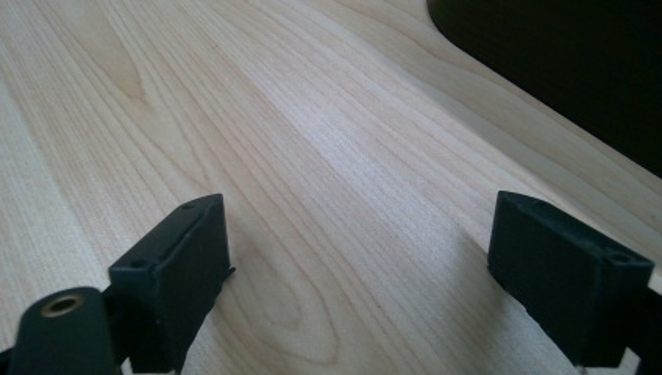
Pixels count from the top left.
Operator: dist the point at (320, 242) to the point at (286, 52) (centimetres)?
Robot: Close to 8.7 cm.
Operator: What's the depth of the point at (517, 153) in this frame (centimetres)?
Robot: It's 12.0 cm away.
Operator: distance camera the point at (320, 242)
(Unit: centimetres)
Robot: Roughly 10.4 cm.
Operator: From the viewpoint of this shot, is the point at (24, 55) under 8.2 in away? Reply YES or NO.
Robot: YES
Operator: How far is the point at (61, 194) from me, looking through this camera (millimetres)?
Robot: I'd estimate 112 mm.
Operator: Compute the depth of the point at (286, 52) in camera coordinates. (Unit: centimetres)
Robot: That's 14.6 cm.
